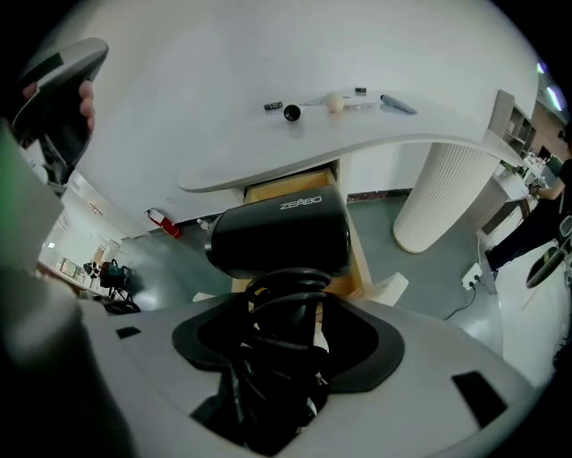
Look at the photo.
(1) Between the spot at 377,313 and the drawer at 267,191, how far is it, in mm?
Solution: 330
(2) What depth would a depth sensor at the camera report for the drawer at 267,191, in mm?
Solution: 342
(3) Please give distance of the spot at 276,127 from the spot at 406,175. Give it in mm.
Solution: 1014
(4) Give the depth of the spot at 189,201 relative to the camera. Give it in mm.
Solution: 1065
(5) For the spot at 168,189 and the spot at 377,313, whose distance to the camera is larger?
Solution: spot at 168,189
